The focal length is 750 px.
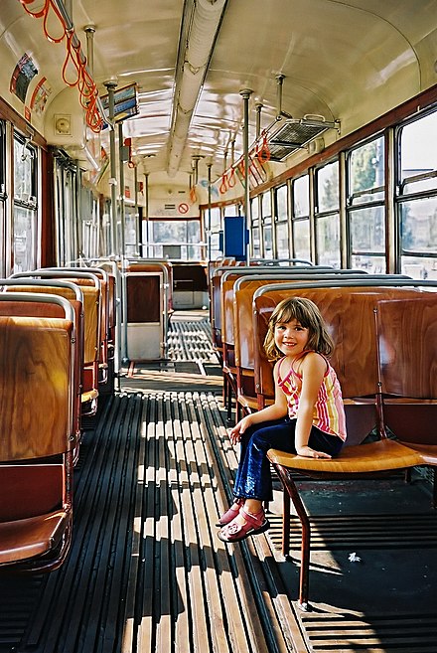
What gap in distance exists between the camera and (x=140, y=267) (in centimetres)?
727

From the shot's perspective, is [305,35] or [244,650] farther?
[305,35]

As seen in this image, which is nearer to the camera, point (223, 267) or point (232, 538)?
point (232, 538)

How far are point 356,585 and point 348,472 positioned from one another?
386 millimetres

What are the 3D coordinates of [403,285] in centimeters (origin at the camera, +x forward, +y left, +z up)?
(370, -92, 20)

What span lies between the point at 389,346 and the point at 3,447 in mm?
1560

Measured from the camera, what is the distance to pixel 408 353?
291 centimetres

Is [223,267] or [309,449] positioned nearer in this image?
[309,449]

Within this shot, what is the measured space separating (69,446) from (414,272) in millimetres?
3845

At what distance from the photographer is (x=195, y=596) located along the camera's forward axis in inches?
90.7

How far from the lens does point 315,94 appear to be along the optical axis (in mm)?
7559

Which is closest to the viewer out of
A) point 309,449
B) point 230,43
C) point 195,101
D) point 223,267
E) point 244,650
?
point 244,650

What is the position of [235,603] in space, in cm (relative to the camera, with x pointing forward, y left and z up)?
(226, -5, -84)

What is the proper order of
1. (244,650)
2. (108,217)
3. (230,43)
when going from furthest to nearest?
(108,217)
(230,43)
(244,650)

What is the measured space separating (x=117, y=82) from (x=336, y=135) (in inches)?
90.2

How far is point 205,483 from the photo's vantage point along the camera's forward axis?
11.3 ft

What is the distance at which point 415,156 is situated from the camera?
5.37 metres

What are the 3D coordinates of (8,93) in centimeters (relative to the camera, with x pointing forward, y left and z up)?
(568, 160, 177)

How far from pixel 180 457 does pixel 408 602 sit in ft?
5.79

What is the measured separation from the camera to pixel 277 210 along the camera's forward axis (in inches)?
445

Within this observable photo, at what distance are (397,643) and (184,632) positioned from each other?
590 millimetres

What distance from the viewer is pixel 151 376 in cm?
643

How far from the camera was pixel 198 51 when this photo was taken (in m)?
6.11
